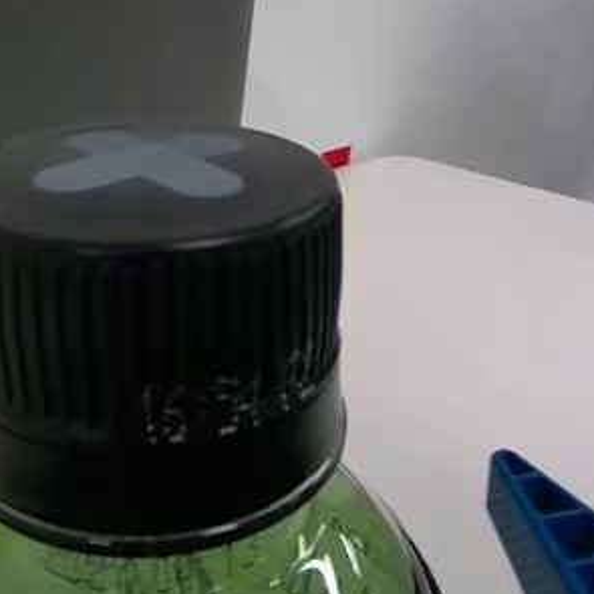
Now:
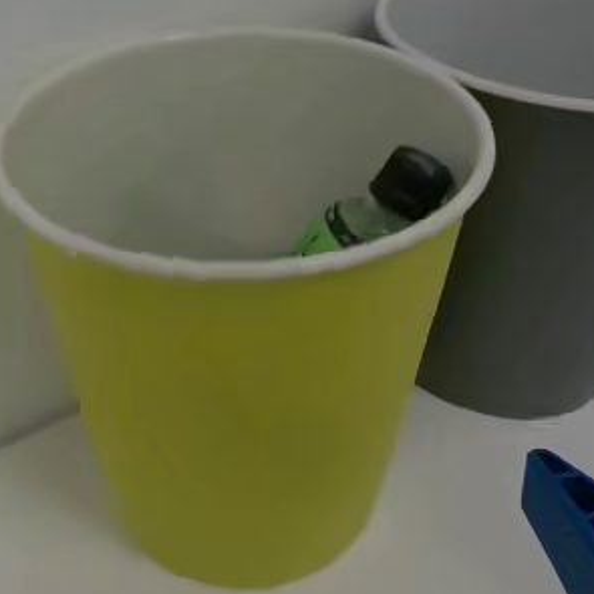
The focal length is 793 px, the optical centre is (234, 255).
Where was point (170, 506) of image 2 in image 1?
out of view
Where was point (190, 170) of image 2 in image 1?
out of view
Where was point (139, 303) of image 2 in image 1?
out of view
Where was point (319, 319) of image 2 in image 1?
out of view
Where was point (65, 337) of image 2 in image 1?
out of view
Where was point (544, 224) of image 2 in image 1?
out of view
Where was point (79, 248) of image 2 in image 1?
out of view
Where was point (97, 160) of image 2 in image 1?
out of view
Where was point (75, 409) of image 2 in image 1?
out of view
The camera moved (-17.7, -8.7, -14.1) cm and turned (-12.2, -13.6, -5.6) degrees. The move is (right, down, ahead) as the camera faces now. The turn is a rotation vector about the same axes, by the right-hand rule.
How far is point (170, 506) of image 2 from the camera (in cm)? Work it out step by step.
Match in image 1: out of view, so can't triangulate
Depth by eye ~ 36.7 cm
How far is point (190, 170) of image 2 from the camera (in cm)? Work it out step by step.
Match in image 1: out of view, so can't triangulate
Depth by eye ~ 44.0 cm
